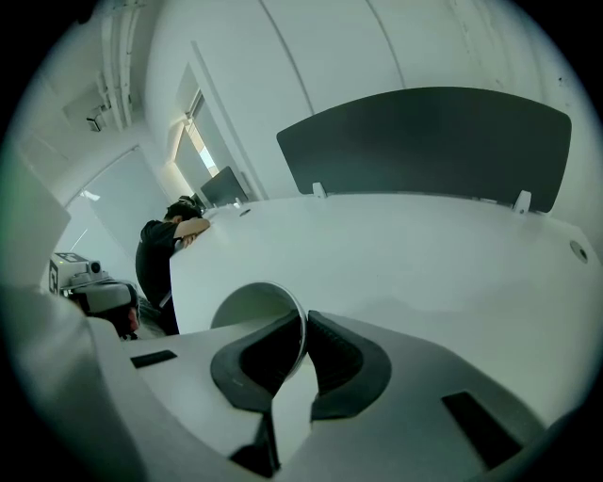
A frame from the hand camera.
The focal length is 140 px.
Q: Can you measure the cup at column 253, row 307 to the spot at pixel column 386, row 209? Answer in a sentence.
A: I'd say 34.6 cm.
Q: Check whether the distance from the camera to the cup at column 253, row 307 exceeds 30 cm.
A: No
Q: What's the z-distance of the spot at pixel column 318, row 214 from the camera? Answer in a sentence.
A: It's about 41.3 cm away.
